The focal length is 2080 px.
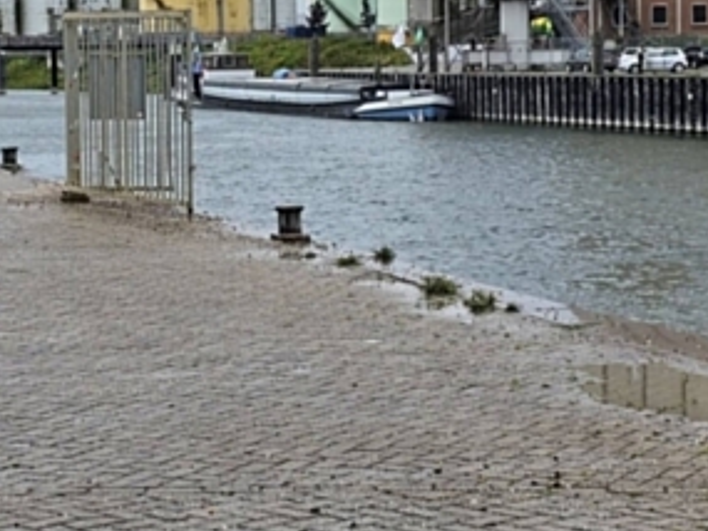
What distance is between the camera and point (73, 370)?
44.9ft

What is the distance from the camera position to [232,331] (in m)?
15.6

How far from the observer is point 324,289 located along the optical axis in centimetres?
1841

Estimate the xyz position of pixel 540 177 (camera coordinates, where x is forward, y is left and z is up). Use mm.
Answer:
(56333, -5041, 2391)

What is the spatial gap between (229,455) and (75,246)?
37.7 ft

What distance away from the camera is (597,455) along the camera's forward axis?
10.9m

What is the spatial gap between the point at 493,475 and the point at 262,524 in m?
1.62

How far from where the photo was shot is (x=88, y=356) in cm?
1435

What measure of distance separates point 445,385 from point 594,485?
3.16m

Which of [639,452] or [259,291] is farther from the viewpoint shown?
[259,291]

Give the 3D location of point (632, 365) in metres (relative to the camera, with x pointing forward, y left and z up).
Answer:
(14.26, -1.89, -0.68)

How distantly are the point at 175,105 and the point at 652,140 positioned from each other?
165 ft

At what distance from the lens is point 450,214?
43481 millimetres

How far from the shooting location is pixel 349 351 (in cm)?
1462

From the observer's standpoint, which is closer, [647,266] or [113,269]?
[113,269]

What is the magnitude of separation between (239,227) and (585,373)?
13107 mm

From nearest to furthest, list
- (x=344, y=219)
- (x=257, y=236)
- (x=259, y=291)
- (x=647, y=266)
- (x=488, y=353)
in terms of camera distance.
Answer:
1. (x=488, y=353)
2. (x=259, y=291)
3. (x=257, y=236)
4. (x=647, y=266)
5. (x=344, y=219)

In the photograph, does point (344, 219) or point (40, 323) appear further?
point (344, 219)

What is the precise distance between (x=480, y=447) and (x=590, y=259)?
2347 centimetres

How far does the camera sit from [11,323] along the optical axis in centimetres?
1601

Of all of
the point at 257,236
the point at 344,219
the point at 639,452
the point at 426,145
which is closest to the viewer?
the point at 639,452

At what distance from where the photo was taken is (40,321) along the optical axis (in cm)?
1617

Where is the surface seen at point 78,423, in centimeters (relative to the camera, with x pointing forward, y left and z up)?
(1172, 155, -89)
